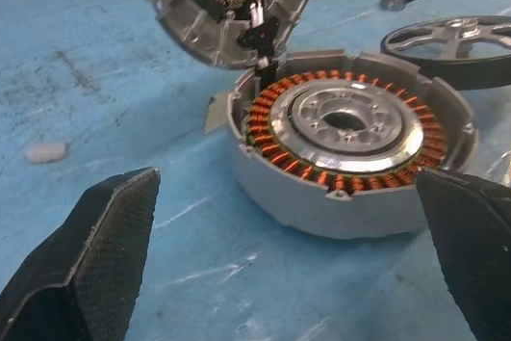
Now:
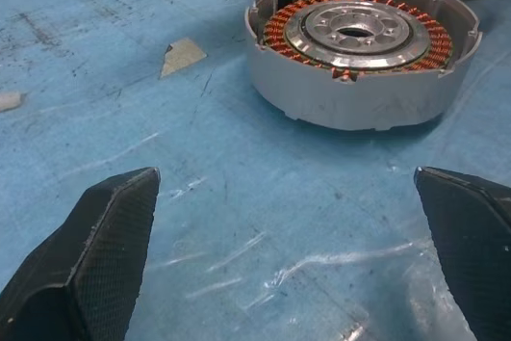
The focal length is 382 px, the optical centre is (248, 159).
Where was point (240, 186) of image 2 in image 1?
[297, 263]
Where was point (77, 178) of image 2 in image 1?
hidden
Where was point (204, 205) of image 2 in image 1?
[263, 283]
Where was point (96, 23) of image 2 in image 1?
[135, 67]
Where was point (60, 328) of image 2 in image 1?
on the gripper
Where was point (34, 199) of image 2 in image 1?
hidden
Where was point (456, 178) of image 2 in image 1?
on the gripper
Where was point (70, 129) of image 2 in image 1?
hidden
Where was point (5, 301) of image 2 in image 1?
on the gripper
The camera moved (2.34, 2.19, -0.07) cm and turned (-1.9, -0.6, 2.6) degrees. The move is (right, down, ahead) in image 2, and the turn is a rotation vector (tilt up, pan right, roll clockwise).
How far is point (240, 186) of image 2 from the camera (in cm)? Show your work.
Match in image 1: (297, 263)
Lens distortion: small
Corrected for the turn = (297, 263) rotated by (1.9, 0.6, -2.6) degrees = (305, 247)
Shift in x = 305 - 240 = 65 px
Pixels from centre = 305 - 248 = 57 px
Depth = (focal length × move right - pixels from centre × move ahead) / shift = (382 × 2.34 - 57 × (-0.07)) / 65 = (893.88 - (-3.99)) / 65 = 897.87 / 65 = 13.8 cm
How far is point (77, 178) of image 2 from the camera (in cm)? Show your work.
Match in image 1: hidden, so can't triangulate
Depth by eye ≈ 14.3 cm
